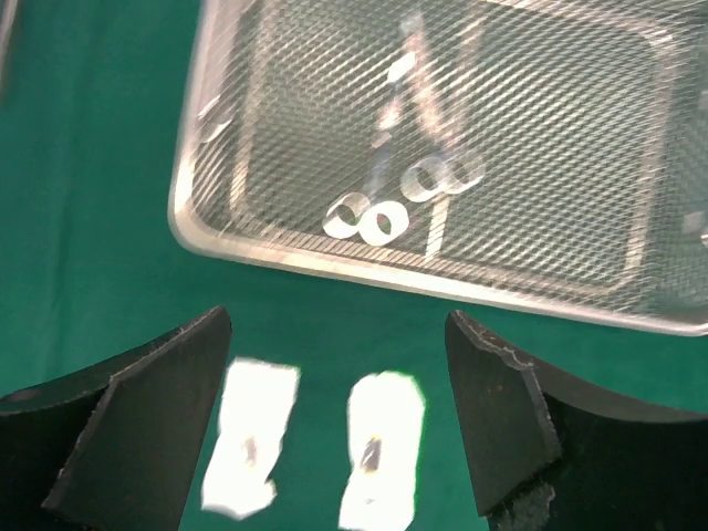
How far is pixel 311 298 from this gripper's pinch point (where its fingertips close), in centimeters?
17.5

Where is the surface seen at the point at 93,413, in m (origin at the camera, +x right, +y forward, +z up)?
(-0.043, 0.071, -0.023)

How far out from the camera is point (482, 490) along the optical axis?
104mm

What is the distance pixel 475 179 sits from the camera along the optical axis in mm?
326

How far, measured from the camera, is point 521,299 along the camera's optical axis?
0.888 ft

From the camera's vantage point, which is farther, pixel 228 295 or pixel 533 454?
pixel 228 295

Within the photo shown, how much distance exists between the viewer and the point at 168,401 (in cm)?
9.9

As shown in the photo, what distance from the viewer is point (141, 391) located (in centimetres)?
8.6

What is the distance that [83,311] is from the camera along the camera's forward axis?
0.315m

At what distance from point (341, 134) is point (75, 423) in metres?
0.285

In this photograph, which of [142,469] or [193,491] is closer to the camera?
[142,469]

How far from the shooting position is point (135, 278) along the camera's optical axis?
31.6 centimetres

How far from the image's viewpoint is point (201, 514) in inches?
12.67

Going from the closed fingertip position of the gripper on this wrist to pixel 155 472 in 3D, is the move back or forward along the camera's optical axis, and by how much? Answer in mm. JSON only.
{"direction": "back", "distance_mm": 56}

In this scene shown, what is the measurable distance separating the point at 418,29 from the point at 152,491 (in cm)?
33.7

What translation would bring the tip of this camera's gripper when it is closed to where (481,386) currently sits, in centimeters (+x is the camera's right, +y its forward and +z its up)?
(3.7, -4.4, -1.1)

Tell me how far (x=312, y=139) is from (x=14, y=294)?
0.245 meters

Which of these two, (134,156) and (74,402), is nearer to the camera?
(74,402)

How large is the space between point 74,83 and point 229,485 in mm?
316

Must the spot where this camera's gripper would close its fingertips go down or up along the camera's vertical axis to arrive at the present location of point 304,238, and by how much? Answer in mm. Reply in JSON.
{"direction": "up", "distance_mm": 41}

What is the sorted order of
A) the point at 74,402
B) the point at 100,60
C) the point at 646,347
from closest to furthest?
1. the point at 74,402
2. the point at 100,60
3. the point at 646,347

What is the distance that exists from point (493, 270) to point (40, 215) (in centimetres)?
33.7

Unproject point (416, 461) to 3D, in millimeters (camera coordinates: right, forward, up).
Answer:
(47, 329, -145)

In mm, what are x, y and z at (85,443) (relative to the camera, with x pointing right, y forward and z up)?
(-43, 69, -28)

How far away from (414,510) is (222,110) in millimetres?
323

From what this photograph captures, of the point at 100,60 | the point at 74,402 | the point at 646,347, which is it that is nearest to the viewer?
the point at 74,402

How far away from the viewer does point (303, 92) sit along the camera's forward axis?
31.9cm
